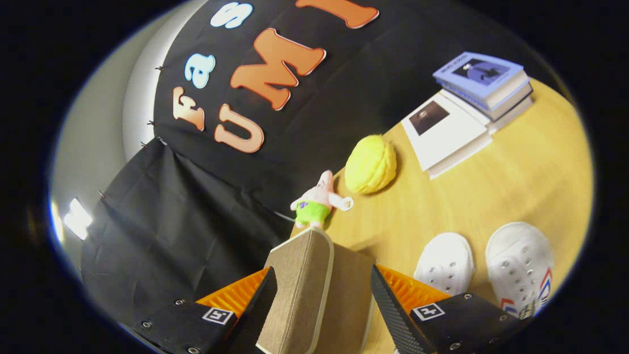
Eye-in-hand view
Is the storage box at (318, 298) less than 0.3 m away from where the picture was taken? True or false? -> True
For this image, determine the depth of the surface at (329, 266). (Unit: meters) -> 0.245 m
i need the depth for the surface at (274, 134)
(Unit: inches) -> 33.5 in
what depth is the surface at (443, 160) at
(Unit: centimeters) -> 29.7 cm
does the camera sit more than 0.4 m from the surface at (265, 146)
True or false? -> True
